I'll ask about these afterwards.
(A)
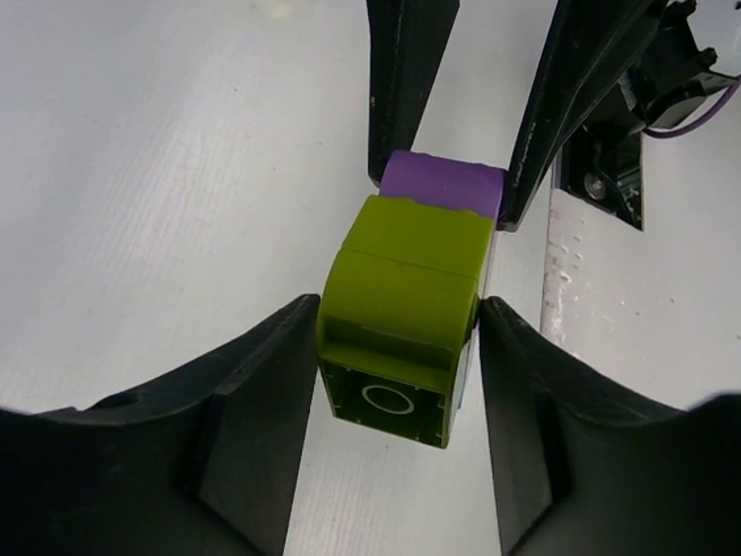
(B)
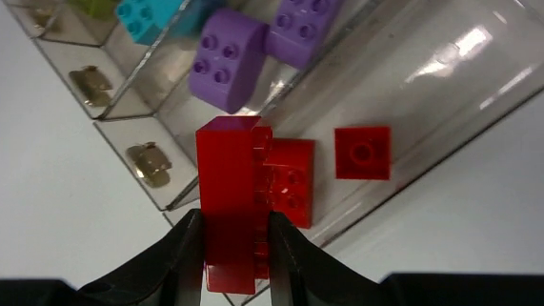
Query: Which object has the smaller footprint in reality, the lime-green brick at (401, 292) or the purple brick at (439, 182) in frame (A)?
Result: the purple brick
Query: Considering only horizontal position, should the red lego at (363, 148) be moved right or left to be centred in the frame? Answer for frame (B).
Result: left
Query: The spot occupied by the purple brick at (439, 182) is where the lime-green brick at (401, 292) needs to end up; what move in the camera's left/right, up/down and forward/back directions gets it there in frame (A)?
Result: 0.9 centimeters to the right, 2.6 centimeters up, 2.3 centimeters forward
